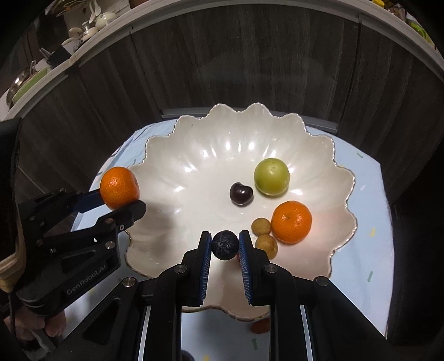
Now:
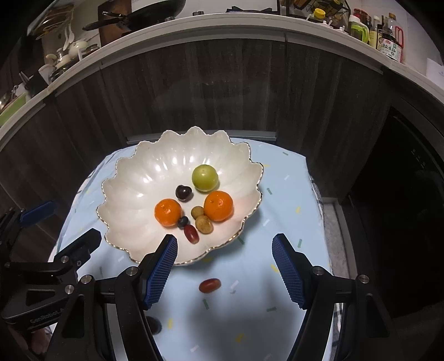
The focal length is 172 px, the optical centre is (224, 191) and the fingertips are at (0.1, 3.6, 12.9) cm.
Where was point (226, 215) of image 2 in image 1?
[301, 238]
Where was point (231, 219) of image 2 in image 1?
[305, 241]
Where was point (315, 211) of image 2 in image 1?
[389, 237]
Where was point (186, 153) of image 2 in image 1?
[244, 138]
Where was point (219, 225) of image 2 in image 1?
[289, 247]
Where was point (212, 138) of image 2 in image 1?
[281, 121]
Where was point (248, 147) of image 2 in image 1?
[332, 144]
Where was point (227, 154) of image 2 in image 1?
[300, 146]
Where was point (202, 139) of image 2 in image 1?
[267, 121]
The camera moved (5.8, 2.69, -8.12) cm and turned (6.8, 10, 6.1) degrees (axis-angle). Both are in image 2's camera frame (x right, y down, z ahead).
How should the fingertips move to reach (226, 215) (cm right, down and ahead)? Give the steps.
In image 1: (301, 238)
Lens distortion: too large to triangulate
Depth ≈ 25.6 cm
Right of the camera ≈ 0.2 cm
Down from the camera ≈ 3.7 cm
From the fingertips = (right, down, depth) − fingertips = (0.2, 3.7, 25.6) − (0.1, 3.6, 12.9) = (0.1, 0.1, 12.7) cm
Between the fingers? no
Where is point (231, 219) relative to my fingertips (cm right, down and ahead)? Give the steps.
In image 1: (305, 241)
Lens distortion: too large to triangulate
Depth ≈ 26.5 cm
Right of the camera = (x − centre x) × depth ÷ focal length = (231 − 224) × 26.5 ÷ 172 = 1.1 cm
Down from the camera = (y − centre y) × depth ÷ focal length = (219 − 191) × 26.5 ÷ 172 = 4.3 cm
From the fingertips = (right, down, depth) − fingertips = (1.1, 4.3, 26.5) − (0.1, 3.6, 12.9) = (1.0, 0.7, 13.6) cm
Between the fingers? no
